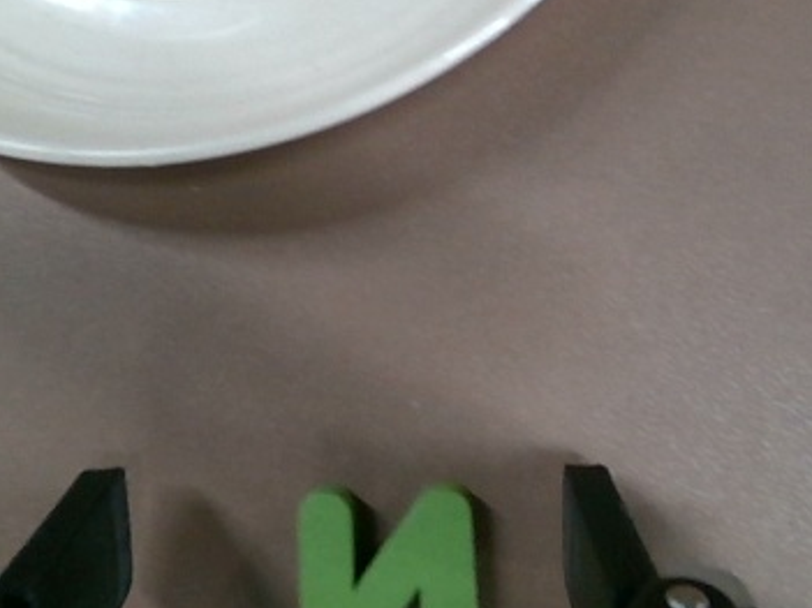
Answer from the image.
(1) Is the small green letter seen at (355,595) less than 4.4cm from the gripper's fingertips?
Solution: Yes
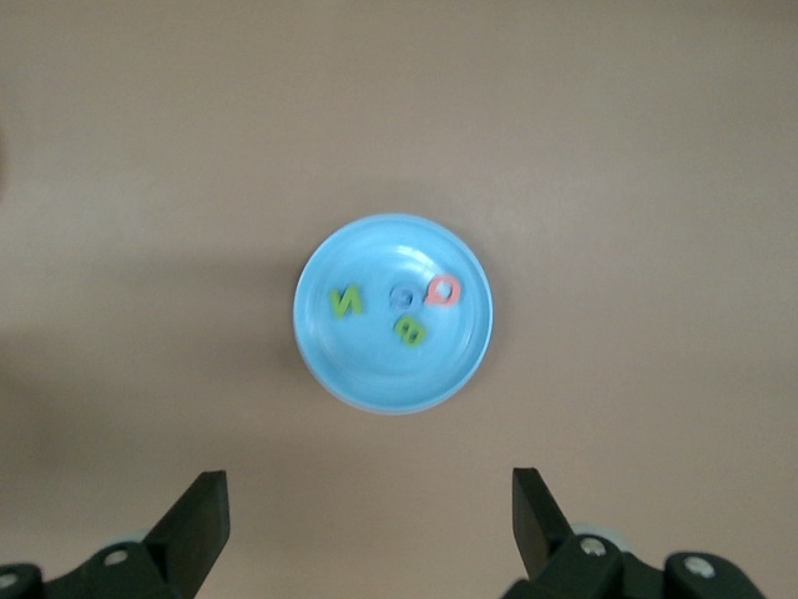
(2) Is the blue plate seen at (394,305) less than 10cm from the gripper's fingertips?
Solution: No
